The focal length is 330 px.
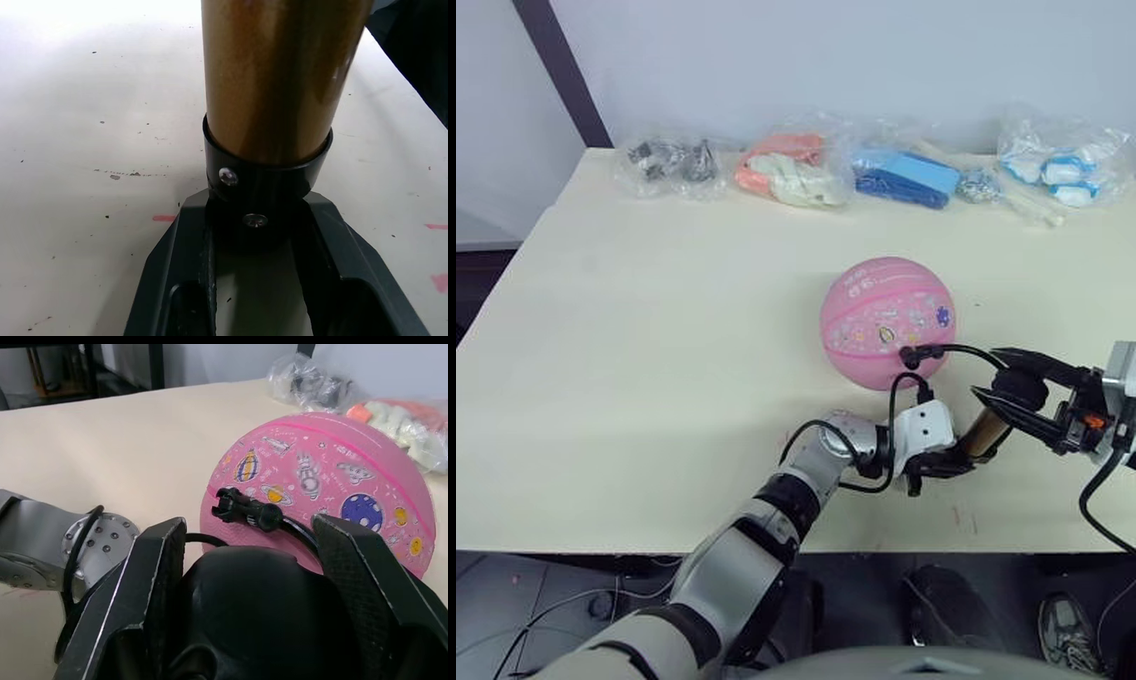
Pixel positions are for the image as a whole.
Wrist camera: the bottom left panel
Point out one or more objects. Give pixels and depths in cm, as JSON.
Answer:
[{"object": "black T-handle", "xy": [272, 620], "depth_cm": 6.7}, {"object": "small black fitting", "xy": [247, 509], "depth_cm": 18.7}]

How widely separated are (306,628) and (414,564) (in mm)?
183

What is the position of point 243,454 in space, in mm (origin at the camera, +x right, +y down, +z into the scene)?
(12, -40, 227)

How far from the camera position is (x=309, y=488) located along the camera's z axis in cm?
19.6

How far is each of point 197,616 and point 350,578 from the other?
0.115 feet

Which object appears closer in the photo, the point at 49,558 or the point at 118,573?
the point at 118,573

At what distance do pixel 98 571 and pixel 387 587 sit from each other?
0.20 m

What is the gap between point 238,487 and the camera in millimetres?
215

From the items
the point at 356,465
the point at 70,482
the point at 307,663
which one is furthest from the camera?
the point at 70,482

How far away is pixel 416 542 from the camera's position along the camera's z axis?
0.699 ft

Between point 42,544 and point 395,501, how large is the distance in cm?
23.6

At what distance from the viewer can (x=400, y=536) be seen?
20.4 cm

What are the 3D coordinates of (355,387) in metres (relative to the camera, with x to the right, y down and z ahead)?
(0.295, -0.282, 0.730)

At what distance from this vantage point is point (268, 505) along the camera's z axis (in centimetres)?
18.4

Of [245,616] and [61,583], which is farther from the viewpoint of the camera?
[61,583]

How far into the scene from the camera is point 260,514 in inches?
7.16

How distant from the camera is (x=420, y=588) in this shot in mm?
63

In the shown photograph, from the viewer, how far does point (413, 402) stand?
636 mm
